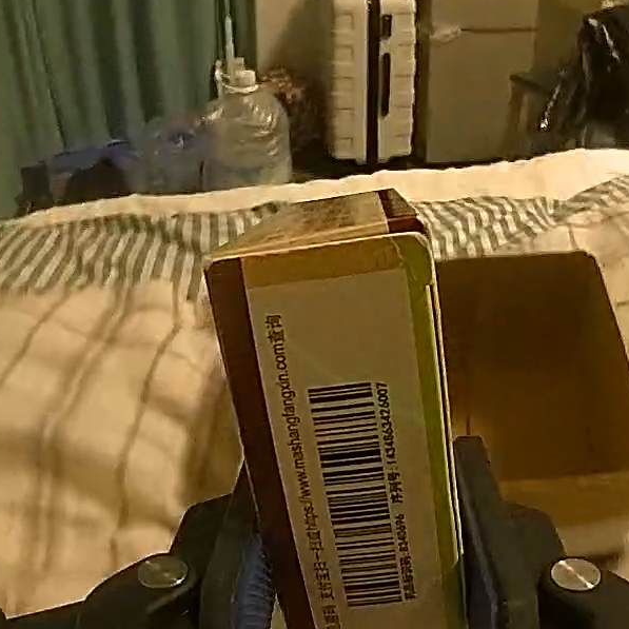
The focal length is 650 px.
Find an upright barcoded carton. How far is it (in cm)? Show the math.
Location: (342, 451)
Endpoints: (245, 466), (449, 422)
Span in pixels = sqrt((449 - 245)^2 + (466 - 422)^2) = 209 px
True span ≈ 2.9 cm
Depth = focal length * true span / span in pixels = 650 * 2.9 / 209 = 9.0 cm
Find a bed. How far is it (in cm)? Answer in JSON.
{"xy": [20, 400], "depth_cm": 34.0}
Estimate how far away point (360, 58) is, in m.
1.76
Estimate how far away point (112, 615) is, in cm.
6.6
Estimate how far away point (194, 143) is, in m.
1.82
